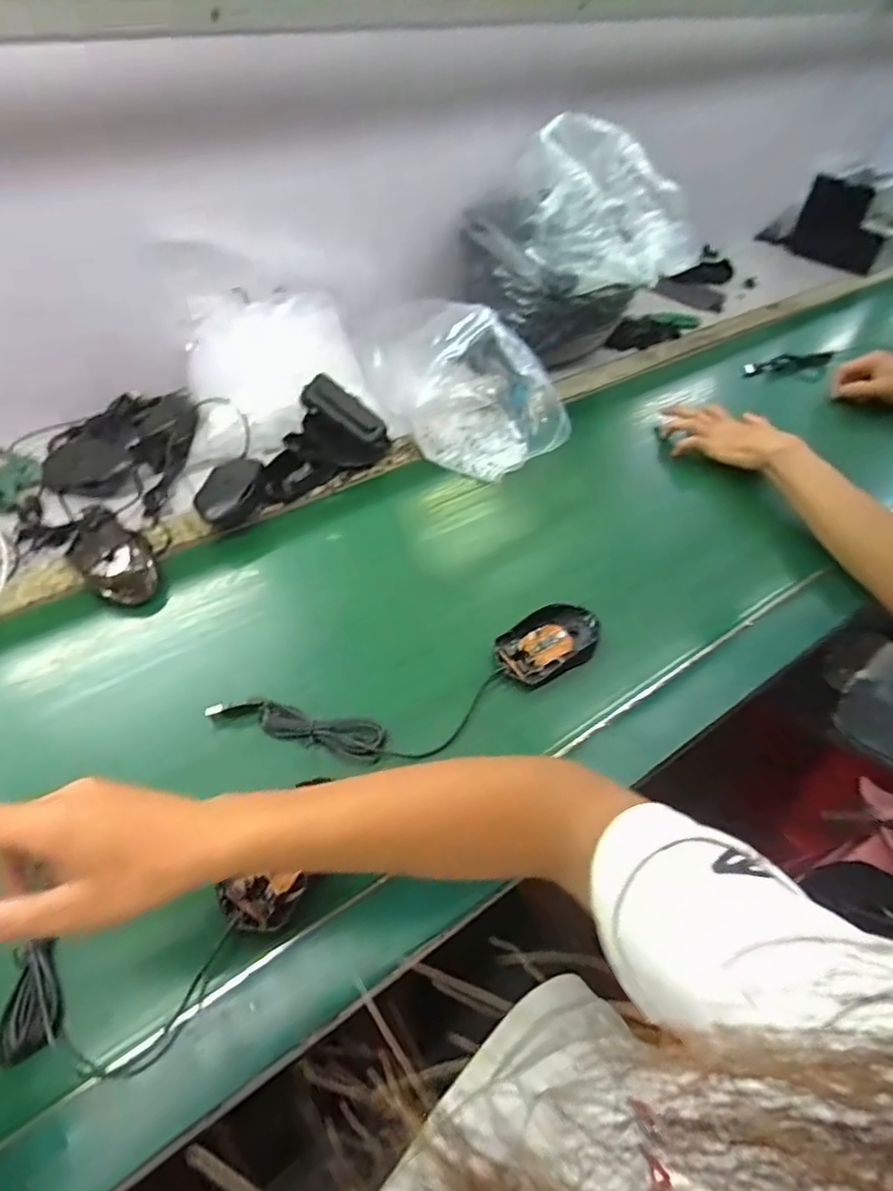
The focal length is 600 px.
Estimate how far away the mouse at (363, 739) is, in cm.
53.4
